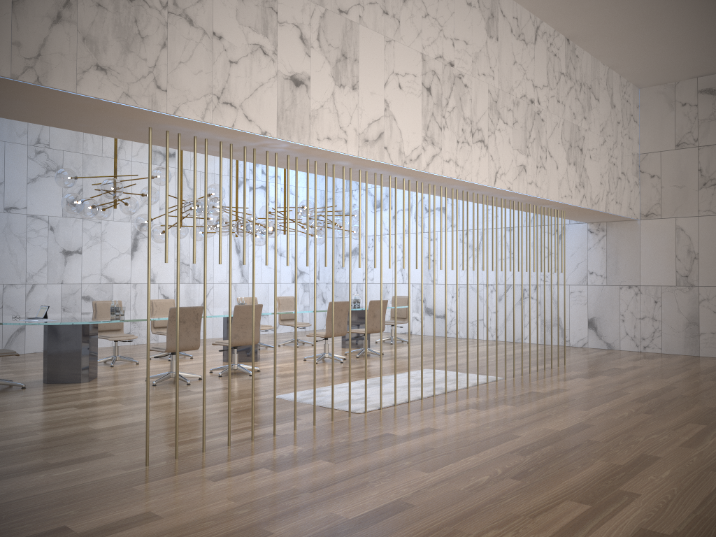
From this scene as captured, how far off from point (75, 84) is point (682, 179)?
35.0 feet

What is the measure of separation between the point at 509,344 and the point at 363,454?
8.80m

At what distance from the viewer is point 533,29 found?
8.53 metres

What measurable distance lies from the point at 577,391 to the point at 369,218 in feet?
31.3

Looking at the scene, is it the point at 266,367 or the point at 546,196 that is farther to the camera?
the point at 266,367

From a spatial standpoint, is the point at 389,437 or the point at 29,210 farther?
the point at 29,210

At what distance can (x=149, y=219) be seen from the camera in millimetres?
4501

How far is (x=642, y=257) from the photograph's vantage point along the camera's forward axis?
461 inches

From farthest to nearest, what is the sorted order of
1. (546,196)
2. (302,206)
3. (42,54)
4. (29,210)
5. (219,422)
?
(29,210), (302,206), (546,196), (219,422), (42,54)

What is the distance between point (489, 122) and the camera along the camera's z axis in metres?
7.60

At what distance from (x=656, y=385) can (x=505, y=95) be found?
420 centimetres

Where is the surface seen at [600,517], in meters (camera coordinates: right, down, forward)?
(1.38, 1.42, 3.52)

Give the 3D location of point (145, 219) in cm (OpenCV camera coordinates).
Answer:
(-324, -74, 945)

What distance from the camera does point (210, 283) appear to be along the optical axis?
14055 mm

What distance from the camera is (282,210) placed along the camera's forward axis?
15651 millimetres

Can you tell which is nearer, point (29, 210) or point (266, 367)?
point (266, 367)

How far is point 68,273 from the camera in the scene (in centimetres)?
1169

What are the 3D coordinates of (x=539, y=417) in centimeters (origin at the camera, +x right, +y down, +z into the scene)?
(178, 146, 607)

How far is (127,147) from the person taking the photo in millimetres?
12584

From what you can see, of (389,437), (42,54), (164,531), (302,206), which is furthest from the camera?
(302,206)

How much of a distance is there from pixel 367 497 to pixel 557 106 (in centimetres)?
707

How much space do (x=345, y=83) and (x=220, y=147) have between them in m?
1.41

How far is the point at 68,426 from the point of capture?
5.66 metres
